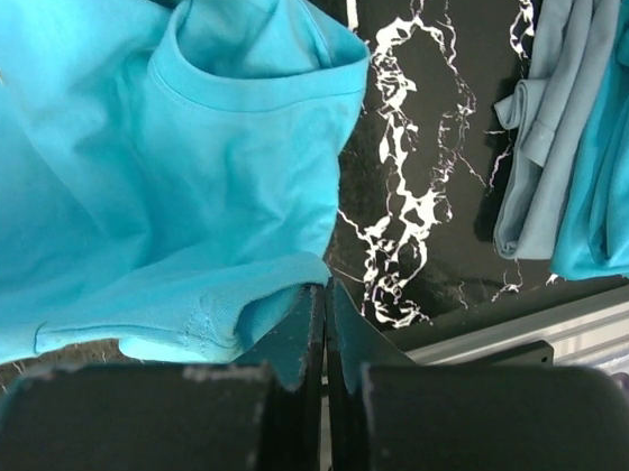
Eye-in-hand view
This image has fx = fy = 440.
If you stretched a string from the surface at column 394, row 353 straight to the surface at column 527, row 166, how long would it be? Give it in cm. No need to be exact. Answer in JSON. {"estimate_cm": 25}
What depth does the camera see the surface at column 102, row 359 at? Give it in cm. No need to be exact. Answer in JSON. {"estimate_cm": 29}
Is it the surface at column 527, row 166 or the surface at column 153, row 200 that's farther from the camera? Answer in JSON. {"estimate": "surface at column 527, row 166"}
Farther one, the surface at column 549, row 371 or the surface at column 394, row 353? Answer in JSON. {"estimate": "surface at column 394, row 353"}
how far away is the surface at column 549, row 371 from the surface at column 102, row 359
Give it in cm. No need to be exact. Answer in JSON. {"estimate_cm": 31}
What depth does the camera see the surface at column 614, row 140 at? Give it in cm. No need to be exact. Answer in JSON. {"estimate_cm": 26}
